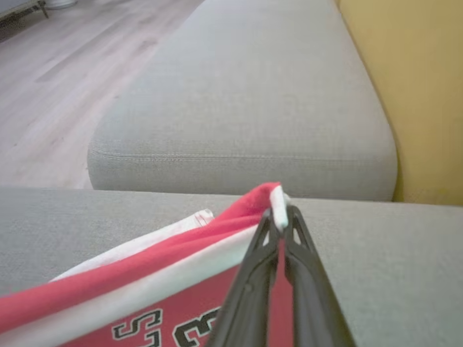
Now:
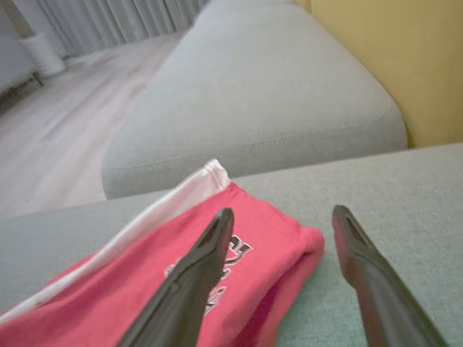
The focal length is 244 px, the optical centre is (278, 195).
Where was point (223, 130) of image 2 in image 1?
[216, 136]
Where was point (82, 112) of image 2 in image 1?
[84, 57]
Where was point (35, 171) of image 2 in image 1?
[26, 113]
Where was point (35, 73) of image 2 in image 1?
[41, 1]
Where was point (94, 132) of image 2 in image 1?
[93, 83]
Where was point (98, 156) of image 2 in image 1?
[93, 111]
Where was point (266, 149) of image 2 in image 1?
[255, 165]
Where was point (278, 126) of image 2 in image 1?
[272, 144]
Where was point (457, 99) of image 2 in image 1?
[451, 159]
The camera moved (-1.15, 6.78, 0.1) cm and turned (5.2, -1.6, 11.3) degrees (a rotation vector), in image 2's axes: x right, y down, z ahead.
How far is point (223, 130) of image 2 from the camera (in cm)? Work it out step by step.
In image 1: (216, 136)
Lens distortion: small
Corrected for the turn = (216, 136) rotated by (-5.2, 1.6, -11.3) degrees = (216, 171)
Parallax in y = 171 − 130 = 41 px
Pixels from centre = 171 − 195 = -24 px
Depth = (focal length × move down − pixels from centre × move ahead) ÷ parallax = (244 × 6.78 − (-24) × 0.1) ÷ 41 = (1654.32 − (-2.4)) ÷ 41 = 1656.72 ÷ 41 = 40.4 cm
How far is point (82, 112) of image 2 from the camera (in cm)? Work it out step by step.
In image 1: (84, 57)
Lens distortion: too large to triangulate
Depth by eye ≈ 153.1 cm
